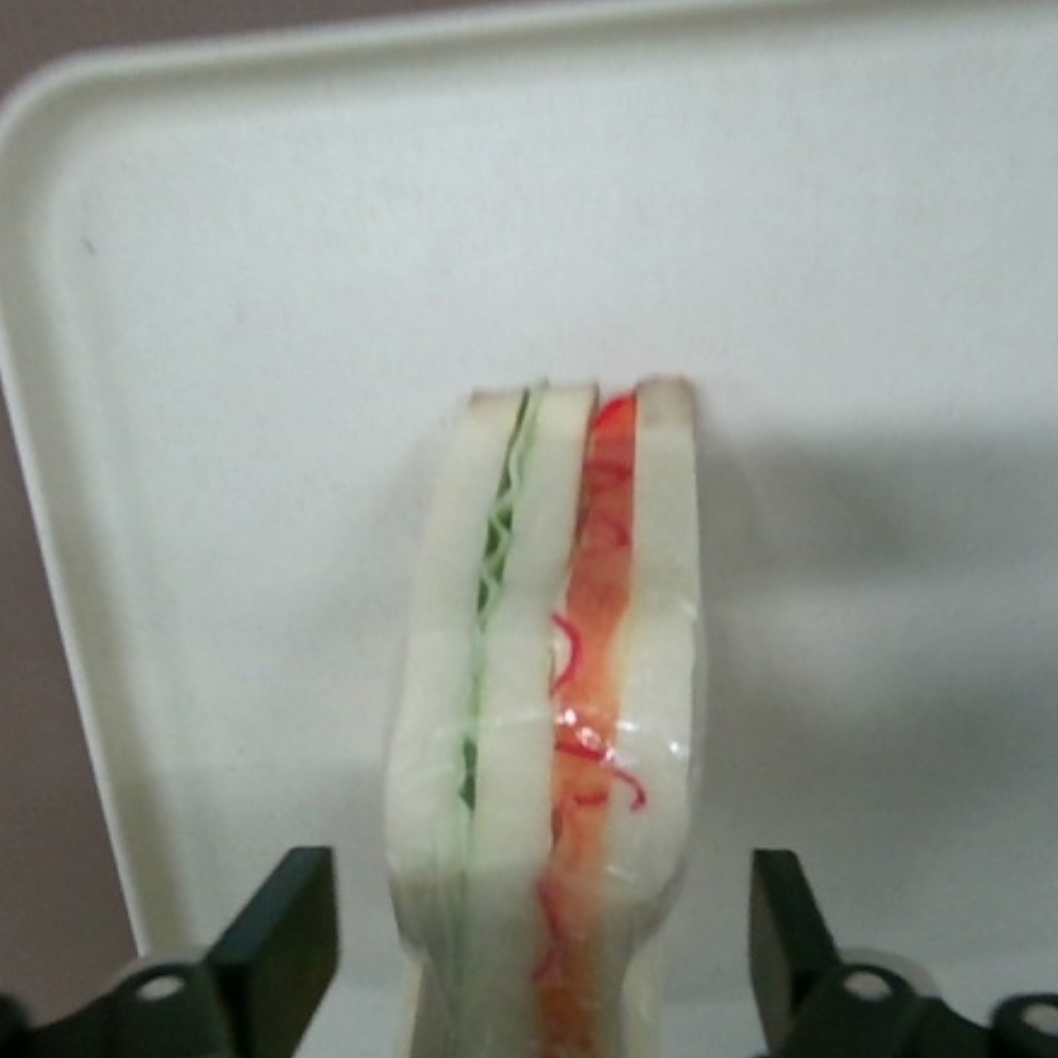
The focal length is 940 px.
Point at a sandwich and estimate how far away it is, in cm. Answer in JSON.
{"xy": [544, 786], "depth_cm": 12.7}
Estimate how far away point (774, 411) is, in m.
0.19
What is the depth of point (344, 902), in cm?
23.1
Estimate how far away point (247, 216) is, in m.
0.19
